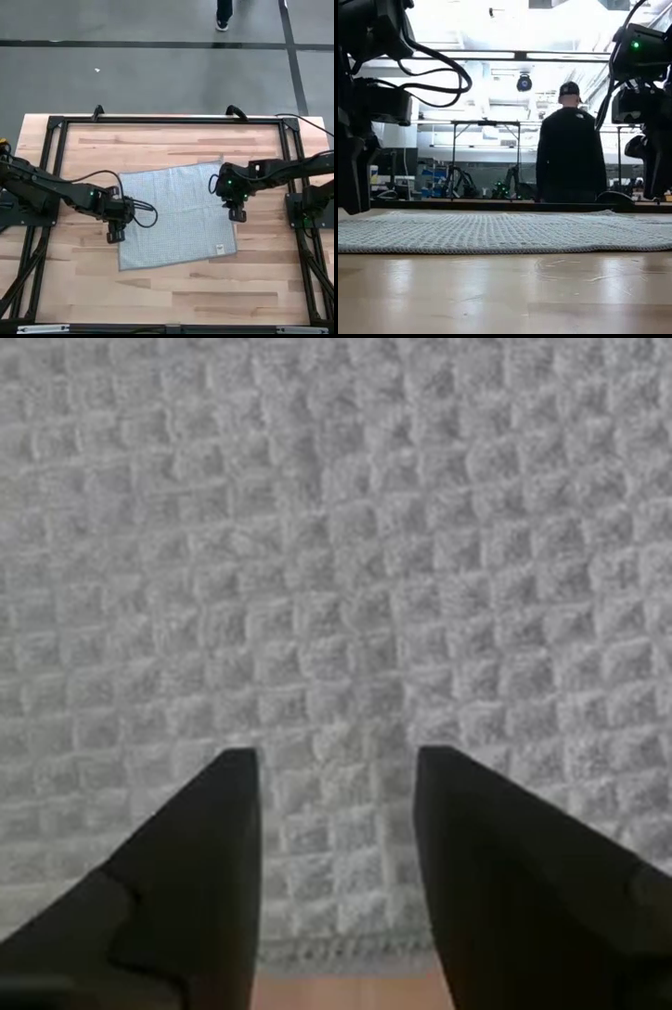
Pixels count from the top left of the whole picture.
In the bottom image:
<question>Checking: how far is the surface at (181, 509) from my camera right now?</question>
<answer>0.146 metres</answer>
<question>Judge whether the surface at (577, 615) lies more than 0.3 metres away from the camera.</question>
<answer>Nope</answer>
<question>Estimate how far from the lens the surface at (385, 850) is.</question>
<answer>0.146 metres</answer>
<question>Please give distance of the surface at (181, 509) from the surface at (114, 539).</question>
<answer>0.012 metres</answer>
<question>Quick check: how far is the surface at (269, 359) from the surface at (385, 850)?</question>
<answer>0.080 metres</answer>
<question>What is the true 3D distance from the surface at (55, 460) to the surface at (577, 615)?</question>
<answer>0.087 metres</answer>
